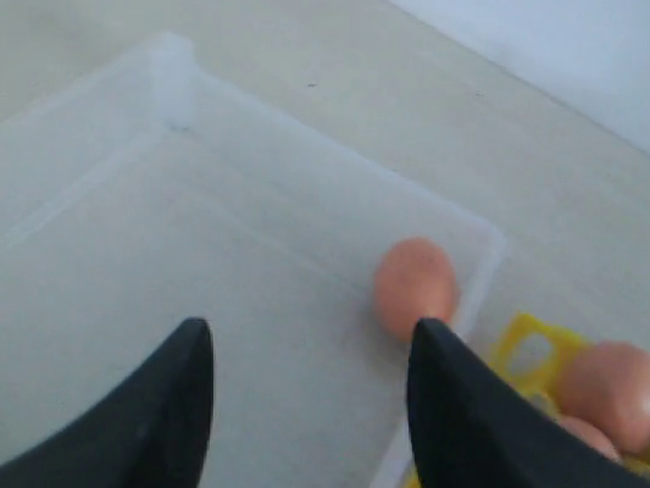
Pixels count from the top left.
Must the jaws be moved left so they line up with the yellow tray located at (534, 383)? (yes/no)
no
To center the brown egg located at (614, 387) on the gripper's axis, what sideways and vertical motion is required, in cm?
right 12.6cm, down 9.0cm
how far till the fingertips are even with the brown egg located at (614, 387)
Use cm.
10.8cm
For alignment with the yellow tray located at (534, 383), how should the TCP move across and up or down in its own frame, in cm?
right 10.4cm, down 10.8cm
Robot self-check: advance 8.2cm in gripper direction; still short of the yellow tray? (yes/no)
yes
